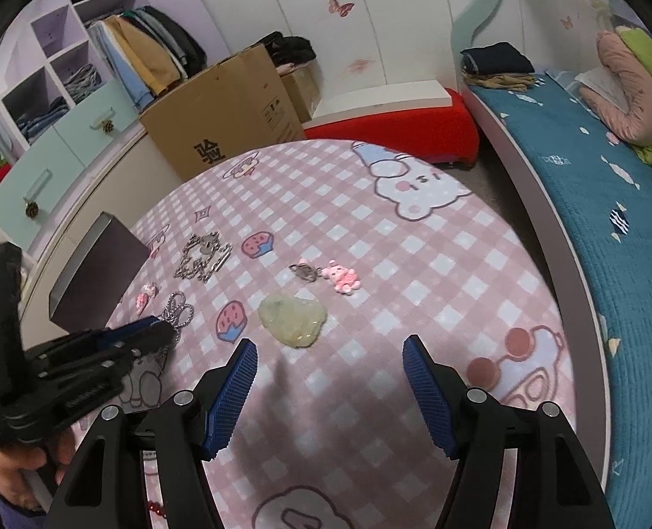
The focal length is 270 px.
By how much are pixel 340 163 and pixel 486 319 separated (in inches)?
7.34

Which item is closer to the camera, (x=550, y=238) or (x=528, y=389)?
(x=528, y=389)

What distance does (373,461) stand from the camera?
100 millimetres

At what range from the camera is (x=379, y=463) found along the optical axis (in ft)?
0.32

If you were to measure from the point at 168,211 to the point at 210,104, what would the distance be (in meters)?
0.58

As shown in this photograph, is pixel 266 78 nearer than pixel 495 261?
No

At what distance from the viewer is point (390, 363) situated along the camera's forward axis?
5.01 inches

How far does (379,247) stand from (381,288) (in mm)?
30

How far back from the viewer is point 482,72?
79.5cm

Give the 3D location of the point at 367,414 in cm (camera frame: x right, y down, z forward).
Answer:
(2.0, 7.1, 11.5)

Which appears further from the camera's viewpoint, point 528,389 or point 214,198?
point 214,198

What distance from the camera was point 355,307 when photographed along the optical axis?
6.01 inches

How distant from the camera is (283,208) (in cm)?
22.9

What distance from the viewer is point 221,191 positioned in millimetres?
293

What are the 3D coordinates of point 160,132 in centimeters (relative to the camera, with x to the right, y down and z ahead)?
(-60.3, -49.2, 77.3)

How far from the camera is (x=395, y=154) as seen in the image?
0.23m

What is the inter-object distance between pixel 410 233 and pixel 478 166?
4.242 feet
